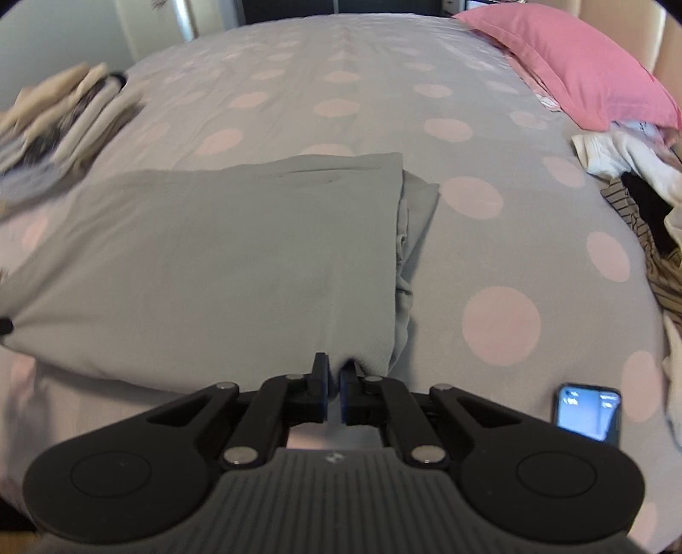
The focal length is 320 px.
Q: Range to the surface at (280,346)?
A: Approximately 183 millimeters.
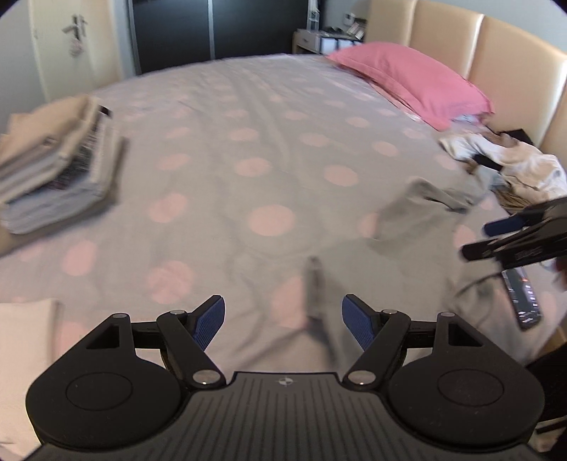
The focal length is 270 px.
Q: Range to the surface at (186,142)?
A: Approximately 566 millimeters.
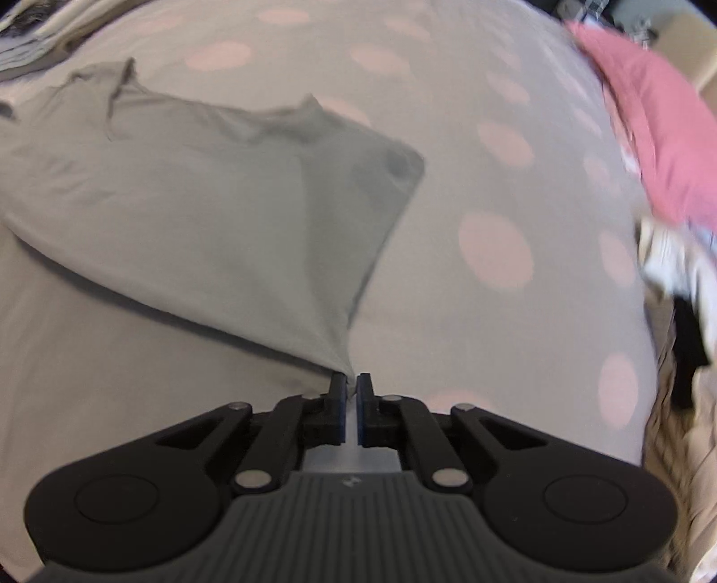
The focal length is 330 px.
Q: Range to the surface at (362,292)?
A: Approximately 206 millimeters.
